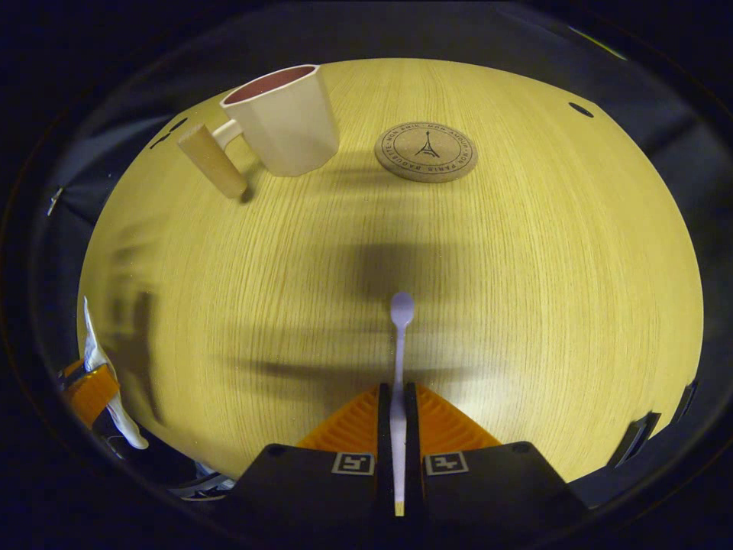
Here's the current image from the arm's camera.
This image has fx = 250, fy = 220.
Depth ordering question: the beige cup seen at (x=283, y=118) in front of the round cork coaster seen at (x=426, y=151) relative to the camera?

yes

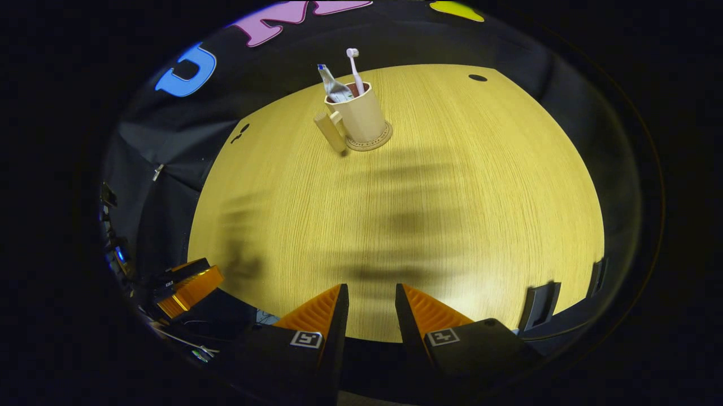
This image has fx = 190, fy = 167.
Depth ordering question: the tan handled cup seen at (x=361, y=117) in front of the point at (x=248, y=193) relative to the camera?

yes

